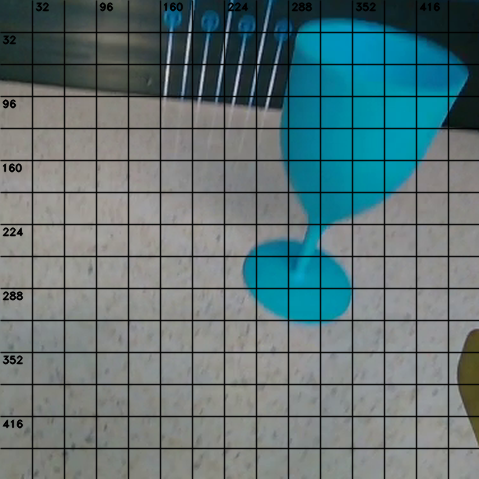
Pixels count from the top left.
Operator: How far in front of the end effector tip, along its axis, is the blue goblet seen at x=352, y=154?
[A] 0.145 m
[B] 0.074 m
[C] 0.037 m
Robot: [A] 0.145 m
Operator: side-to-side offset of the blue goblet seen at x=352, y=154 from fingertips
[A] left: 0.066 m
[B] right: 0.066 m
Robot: [B] right: 0.066 m
